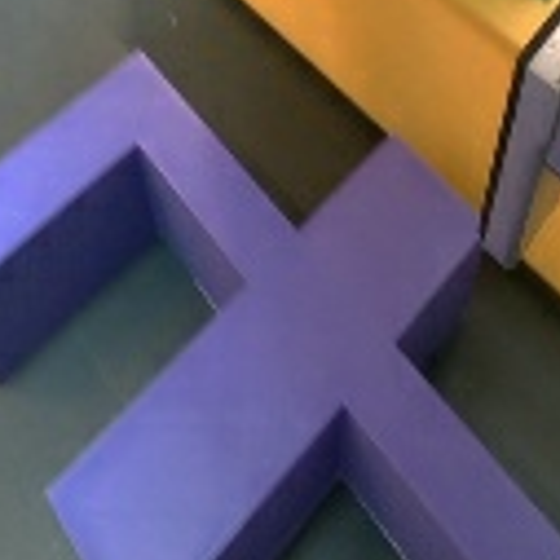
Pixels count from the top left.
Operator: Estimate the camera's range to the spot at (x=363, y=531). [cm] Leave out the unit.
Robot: 16.2
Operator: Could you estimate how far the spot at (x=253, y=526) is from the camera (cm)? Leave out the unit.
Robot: 13.8
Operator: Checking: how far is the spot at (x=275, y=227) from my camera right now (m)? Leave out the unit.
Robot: 0.161
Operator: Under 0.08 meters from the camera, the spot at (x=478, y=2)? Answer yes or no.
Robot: No
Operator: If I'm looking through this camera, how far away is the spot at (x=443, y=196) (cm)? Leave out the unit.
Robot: 16.2
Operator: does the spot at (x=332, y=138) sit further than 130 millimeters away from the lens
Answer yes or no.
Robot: Yes
